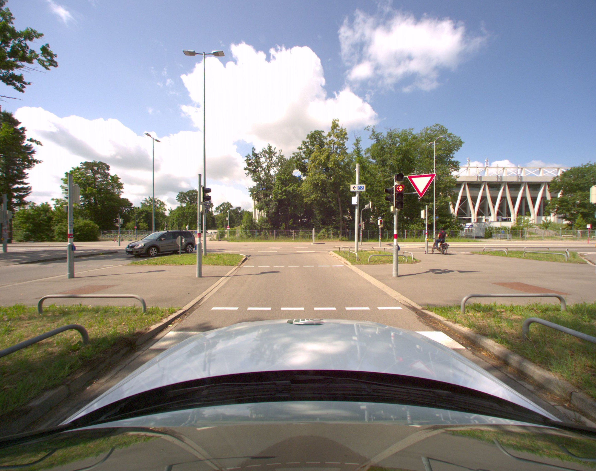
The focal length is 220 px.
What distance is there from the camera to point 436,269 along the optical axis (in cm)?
886

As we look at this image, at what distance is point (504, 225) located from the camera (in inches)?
2003

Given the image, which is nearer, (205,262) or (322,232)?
(205,262)

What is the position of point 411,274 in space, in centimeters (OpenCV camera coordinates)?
(393, 143, 799)

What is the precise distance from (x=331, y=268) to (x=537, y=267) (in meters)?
8.54

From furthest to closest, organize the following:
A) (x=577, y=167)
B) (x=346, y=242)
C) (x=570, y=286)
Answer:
(x=577, y=167) > (x=346, y=242) > (x=570, y=286)

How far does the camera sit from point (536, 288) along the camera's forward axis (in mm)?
5854

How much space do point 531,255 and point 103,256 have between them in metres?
26.3

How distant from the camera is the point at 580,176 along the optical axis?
6040cm

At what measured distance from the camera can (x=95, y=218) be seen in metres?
62.6

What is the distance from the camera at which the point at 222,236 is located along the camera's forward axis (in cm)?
4567

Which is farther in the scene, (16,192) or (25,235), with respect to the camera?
(16,192)

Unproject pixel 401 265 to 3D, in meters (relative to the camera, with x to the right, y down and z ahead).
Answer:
(4.52, 1.38, 10.11)

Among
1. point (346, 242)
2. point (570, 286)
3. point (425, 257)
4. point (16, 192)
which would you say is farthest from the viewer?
point (16, 192)

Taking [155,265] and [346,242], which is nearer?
[155,265]

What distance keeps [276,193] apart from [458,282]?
123ft

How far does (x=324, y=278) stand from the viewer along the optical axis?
7.55 meters

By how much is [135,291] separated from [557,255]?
20.7 m

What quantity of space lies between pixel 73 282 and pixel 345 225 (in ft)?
131

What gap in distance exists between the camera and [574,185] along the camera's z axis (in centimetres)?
5857

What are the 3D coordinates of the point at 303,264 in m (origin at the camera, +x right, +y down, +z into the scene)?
(0.06, 1.45, 10.91)

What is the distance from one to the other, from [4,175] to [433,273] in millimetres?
68798

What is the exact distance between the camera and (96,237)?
42019 mm
